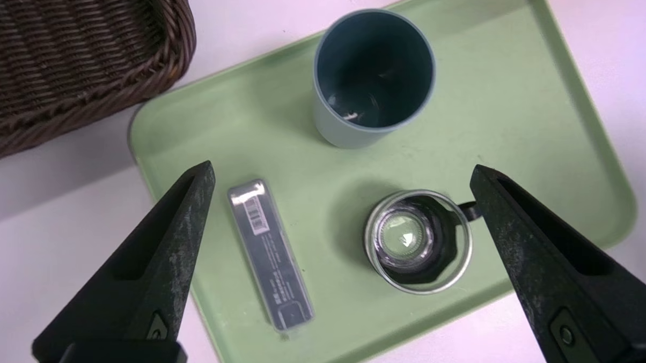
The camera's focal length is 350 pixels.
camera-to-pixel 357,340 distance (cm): 29
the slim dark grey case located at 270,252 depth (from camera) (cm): 28
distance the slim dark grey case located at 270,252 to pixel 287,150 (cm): 9
